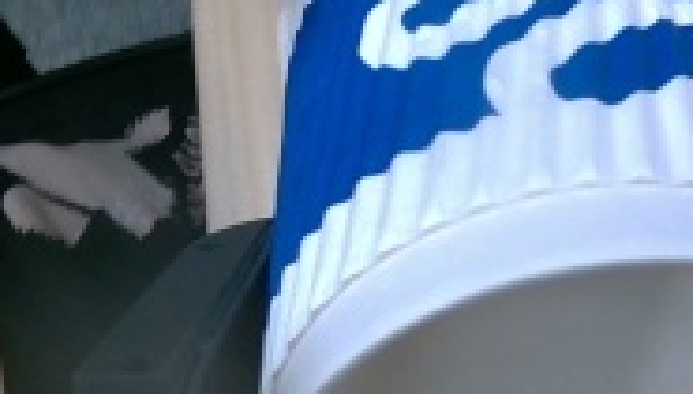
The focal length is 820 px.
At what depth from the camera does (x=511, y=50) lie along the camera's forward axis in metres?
0.06

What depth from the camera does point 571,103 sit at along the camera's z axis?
5.9cm

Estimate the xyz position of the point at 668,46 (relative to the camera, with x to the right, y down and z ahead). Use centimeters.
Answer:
(2.6, -1.2, 6.4)

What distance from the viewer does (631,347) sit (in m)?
0.06

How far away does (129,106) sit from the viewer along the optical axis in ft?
1.18

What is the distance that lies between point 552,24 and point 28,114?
1.152 feet

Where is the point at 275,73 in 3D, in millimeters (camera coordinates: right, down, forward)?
(-18, -32, 220)

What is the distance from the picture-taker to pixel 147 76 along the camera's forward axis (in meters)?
0.36

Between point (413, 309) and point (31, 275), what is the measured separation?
0.989ft

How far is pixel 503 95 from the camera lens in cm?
6.1

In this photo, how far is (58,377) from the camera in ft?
1.00

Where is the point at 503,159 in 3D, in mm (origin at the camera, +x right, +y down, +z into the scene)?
(11, -3, 56)

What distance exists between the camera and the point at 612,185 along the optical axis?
2.07 inches

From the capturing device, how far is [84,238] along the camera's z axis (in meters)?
0.33
